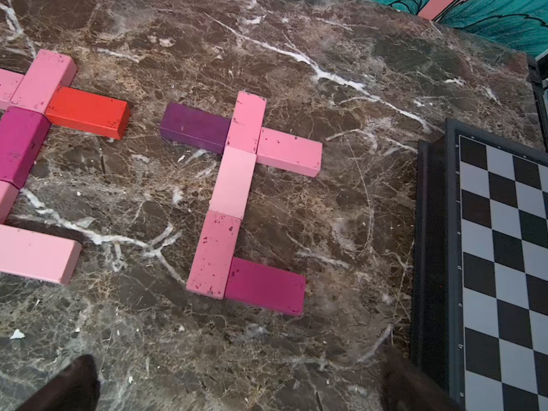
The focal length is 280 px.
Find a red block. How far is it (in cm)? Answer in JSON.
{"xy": [96, 114], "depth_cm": 24.4}
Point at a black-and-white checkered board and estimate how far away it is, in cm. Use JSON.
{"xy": [536, 382], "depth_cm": 20.2}
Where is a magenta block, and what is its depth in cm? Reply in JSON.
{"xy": [12, 149], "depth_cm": 22.2}
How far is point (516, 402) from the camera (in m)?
0.195
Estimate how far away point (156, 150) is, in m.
0.256
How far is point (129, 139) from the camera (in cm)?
25.6
